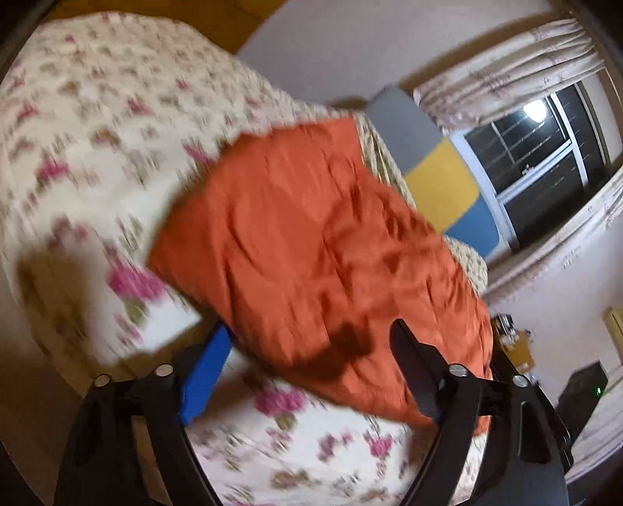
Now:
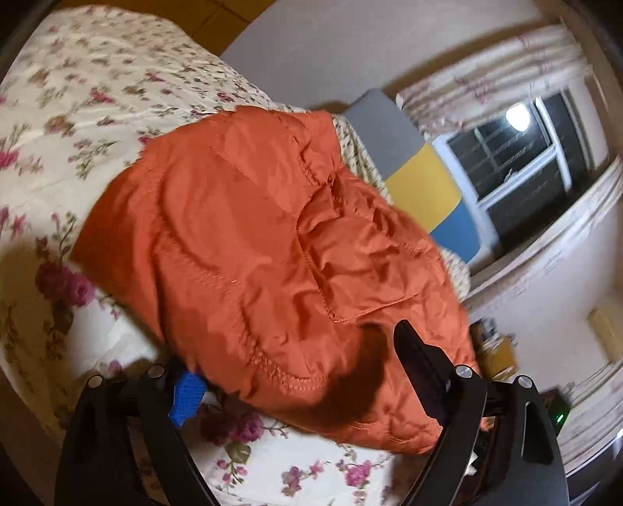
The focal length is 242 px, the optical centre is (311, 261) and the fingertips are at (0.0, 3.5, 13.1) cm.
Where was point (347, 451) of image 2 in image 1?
[371, 423]
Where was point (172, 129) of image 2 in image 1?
[213, 140]
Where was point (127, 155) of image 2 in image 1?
[178, 166]
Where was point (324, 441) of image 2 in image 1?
[353, 413]
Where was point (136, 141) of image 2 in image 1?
[184, 153]
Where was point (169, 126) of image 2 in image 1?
[209, 136]
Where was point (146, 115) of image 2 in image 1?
[185, 125]
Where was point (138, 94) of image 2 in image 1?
[173, 104]
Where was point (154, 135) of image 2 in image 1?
[197, 146]
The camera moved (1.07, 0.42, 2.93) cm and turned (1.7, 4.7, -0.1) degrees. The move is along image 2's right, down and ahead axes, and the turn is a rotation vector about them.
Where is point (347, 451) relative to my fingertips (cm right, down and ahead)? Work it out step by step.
In image 1: (371, 423)
Lens distortion: too large to triangulate
Estimated depth: about 12.3 cm
Right of the camera: about 2.4 cm
Down from the camera: about 12.8 cm
Offset = (right, down, depth) - fingertips = (2.4, 12.8, 12.3) - (0.0, 3.5, 13.1) = (2.4, 9.3, -0.8) cm
Would closing now pinch that exact spot? no
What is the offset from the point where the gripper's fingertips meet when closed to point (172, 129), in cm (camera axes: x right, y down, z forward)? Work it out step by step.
In image 1: (213, 140)
Lens distortion: too large to triangulate
Estimated depth: about 16.8 cm
Right of the camera: about -12.6 cm
Down from the camera: about -12.0 cm
Offset = (right, down, depth) - fingertips = (-12.6, -12.0, 16.8) - (0.0, 3.5, 13.1) = (-12.6, -15.5, 3.7) cm
Would closing now pinch that exact spot? no
